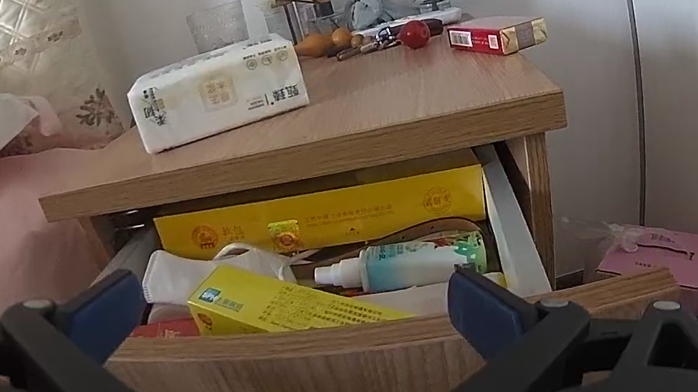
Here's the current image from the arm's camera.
Moving the white tissue pack over to the yellow box at 365,212 requires a horizontal shift in the frame to the right.
In this shot, the vertical image direction of the white tissue pack with respect to the yellow box at 365,212 is up.
